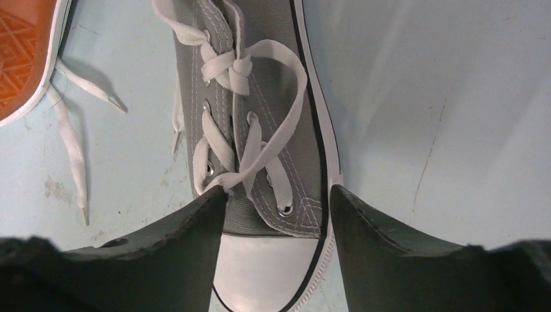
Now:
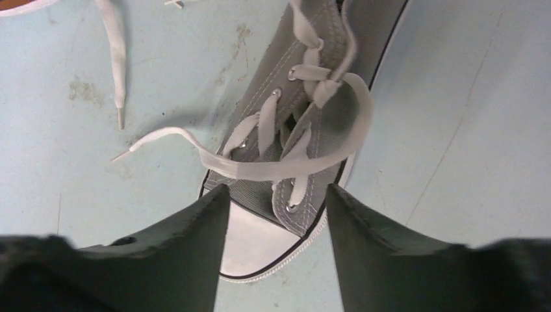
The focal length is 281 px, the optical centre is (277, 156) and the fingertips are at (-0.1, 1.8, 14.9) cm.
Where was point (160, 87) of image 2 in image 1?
[114, 187]
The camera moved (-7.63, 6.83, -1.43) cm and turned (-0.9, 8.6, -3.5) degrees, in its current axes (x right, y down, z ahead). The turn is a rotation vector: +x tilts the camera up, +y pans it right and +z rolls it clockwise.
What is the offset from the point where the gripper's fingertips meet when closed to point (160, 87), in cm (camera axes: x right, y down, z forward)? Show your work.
In image 1: (114, 187)
Lens distortion: small
Without the rotation = (114, 187) rotated by (0.9, -8.6, 3.5) degrees = (50, 173)
Parallax in x = 50 - 160 = -110 px
Pixels from centre = 50 - 277 = -227 px
Depth = (focal length · move right - pixels from centre · move ahead) / parallax = (281 · (-7.63) - (-227) · (-1.43)) / (-110) = (-2144.03 - 324.61) / (-110) = -2468.64 / (-110) = 22.4 cm
Right of the camera ≈ -9.5 cm
Down from the camera ≈ -5.5 cm
From the fingertips = (right, down, depth) - fingertips = (-9.5, -5.5, 22.4) - (-0.1, 1.8, 14.9) = (-9.4, -7.3, 7.5) cm
Between the fingers? no
